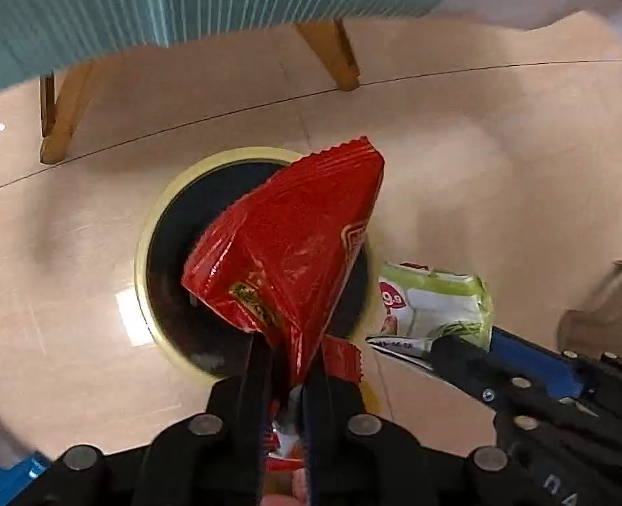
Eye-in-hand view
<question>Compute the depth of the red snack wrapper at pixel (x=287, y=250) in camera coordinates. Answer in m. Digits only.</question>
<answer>0.111</answer>
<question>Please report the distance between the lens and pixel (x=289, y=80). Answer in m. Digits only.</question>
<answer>0.666</answer>
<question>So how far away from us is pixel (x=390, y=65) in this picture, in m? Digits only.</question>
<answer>0.712</answer>
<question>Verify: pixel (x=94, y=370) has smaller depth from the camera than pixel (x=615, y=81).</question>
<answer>Yep</answer>
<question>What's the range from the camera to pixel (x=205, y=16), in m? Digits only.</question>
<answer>0.124</answer>
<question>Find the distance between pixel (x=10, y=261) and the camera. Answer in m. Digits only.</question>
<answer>0.545</answer>
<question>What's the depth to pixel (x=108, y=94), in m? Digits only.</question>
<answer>0.592</answer>
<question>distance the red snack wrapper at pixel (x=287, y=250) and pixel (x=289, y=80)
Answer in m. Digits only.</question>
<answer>0.629</answer>
